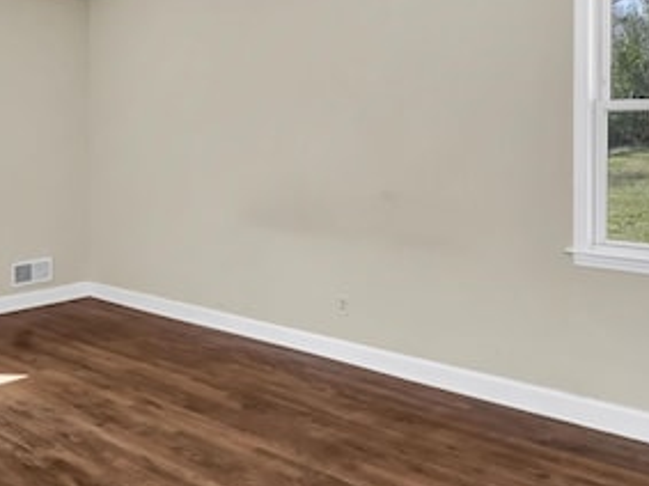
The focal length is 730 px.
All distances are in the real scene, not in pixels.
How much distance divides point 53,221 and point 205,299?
57.7 inches

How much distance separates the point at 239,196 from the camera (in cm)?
489

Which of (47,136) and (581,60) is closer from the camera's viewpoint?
(581,60)

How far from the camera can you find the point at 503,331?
12.7ft

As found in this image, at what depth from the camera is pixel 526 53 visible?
3.59 meters

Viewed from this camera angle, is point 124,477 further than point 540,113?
No

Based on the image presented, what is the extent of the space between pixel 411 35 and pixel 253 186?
1494 mm

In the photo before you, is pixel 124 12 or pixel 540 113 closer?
pixel 540 113

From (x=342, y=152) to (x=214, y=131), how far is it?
109cm

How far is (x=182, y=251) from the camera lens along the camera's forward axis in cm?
527

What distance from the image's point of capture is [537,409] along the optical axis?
378 cm

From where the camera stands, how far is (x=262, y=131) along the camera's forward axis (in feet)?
15.4

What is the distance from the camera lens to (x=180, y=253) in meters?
5.28

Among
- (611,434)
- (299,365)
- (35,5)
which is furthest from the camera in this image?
(35,5)

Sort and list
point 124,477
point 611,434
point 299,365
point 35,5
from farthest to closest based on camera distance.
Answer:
point 35,5, point 299,365, point 611,434, point 124,477

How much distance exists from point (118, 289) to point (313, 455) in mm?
2985

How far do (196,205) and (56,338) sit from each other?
4.22 feet

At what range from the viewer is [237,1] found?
4696 mm

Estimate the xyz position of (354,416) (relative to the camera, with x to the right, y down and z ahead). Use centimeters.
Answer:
(13, 81, 366)

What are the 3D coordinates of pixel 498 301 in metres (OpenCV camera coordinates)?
(0.86, 0.28, 3.85)

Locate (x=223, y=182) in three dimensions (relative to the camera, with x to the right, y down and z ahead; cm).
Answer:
(-70, -42, 496)

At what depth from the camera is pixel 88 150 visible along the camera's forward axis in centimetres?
577

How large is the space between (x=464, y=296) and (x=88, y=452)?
200 centimetres
